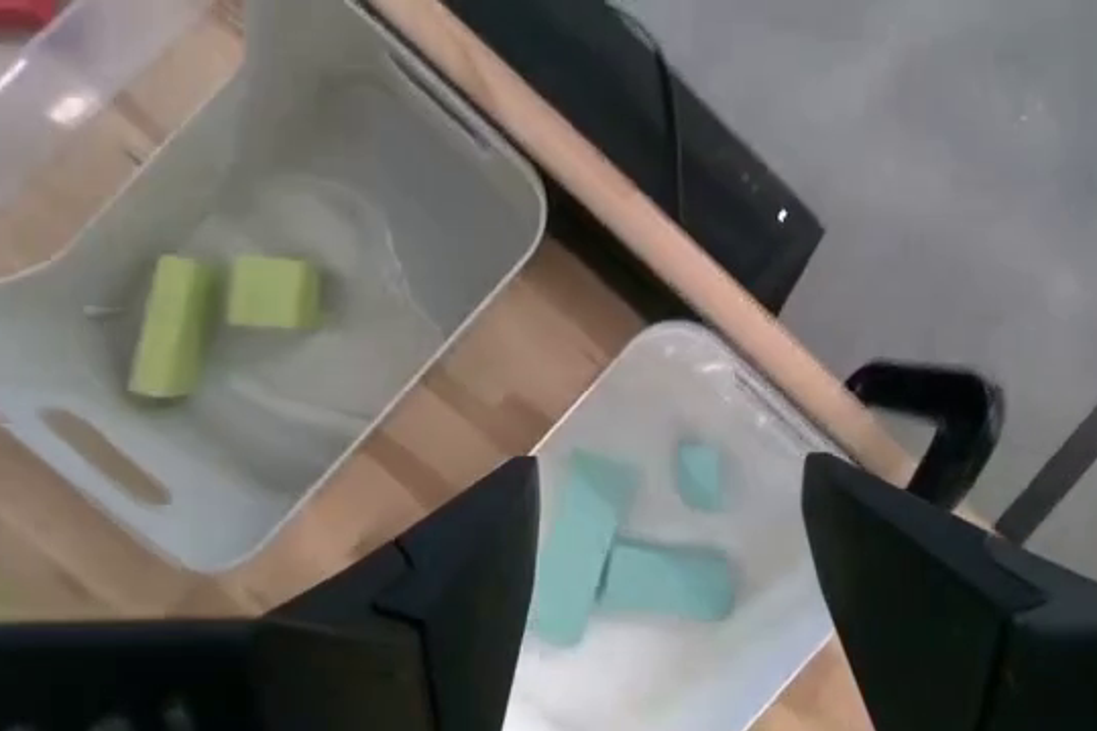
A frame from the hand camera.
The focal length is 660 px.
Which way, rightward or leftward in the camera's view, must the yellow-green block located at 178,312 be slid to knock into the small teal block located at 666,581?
Rightward.

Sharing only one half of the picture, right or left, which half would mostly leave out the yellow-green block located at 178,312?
Right.

